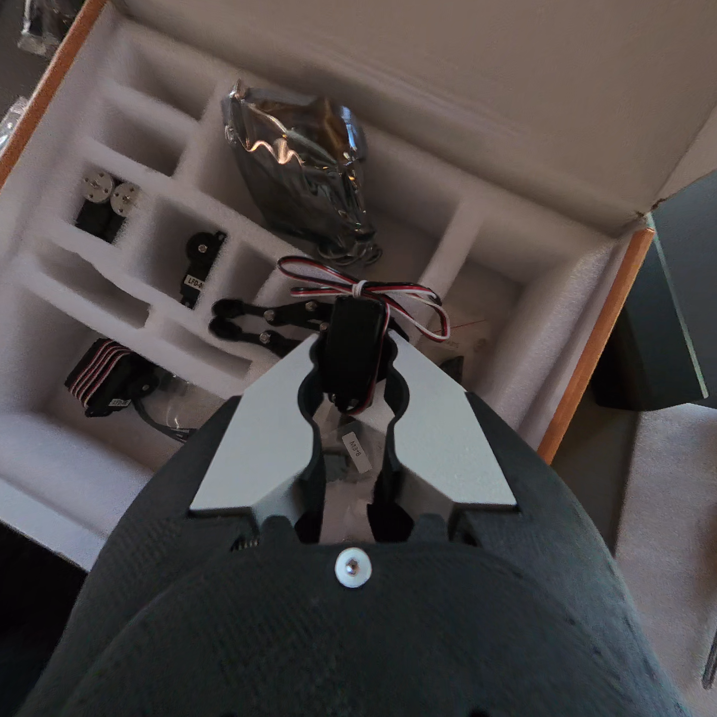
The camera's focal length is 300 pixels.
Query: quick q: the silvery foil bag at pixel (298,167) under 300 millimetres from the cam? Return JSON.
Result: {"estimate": true}
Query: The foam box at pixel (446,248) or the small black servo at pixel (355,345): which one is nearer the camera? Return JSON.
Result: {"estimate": "small black servo"}
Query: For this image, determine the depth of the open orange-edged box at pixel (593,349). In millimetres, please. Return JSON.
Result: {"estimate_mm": 151}
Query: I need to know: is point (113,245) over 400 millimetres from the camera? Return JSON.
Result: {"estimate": false}
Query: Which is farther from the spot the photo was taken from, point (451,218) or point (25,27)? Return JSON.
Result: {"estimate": "point (25,27)"}
